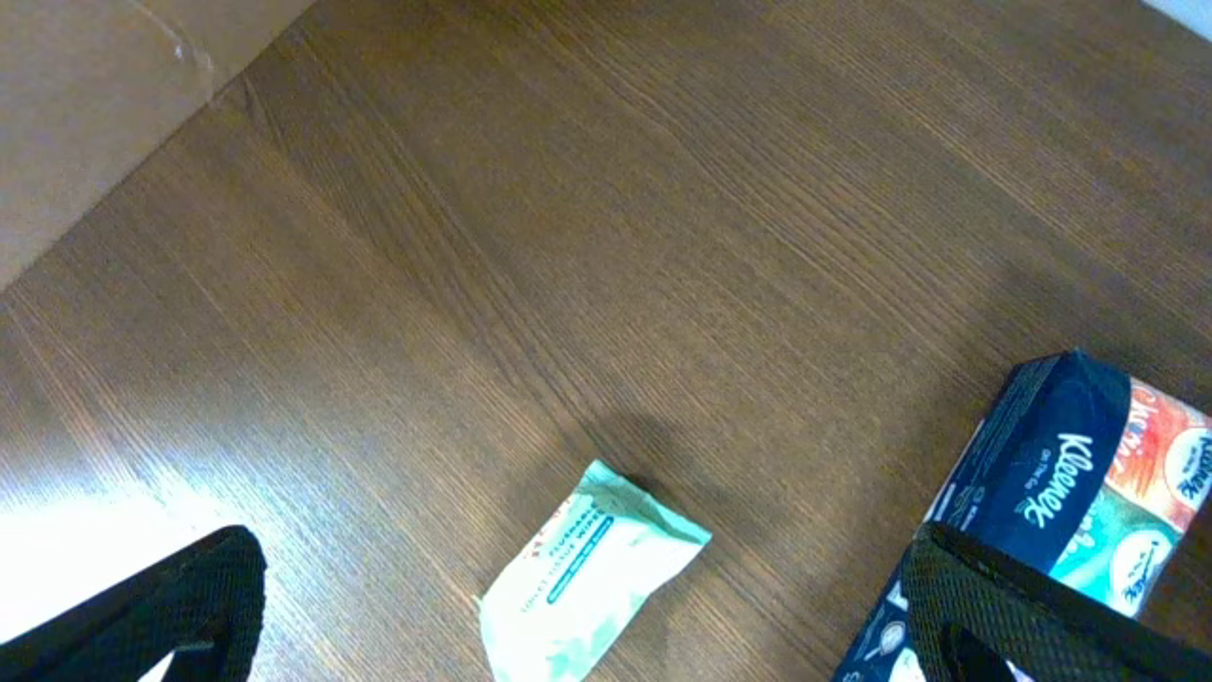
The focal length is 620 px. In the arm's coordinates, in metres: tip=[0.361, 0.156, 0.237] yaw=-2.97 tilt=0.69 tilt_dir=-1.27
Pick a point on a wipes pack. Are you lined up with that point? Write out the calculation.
Wipes pack: at (612, 546)
Going straight down, the gripper lands at: (651, 509)
Offset right in the image: about -0.018 m
Offset up in the image: about -0.016 m
Image right, in the arm's axes = (cos(yaw), sin(yaw)) = (cos(-2.97), sin(-2.97)) = (-0.985, -0.171)
Image up, in the arm's axes = (-sin(yaw), cos(yaw)) = (0.171, -0.985)
Move = offset right * image right + offset up * image up = -0.018 * (-0.985, -0.171) + (-0.016) * (0.171, -0.985) = (0.015, 0.019) m
Goal = tip + move = (0.361, 0.156) + (0.015, 0.019) = (0.376, 0.175) m
Length of the move = sqrt(0.015^2 + 0.019^2) = 0.024 m
Lined up (within 0.02 m)? 0.024 >= 0.02, so no
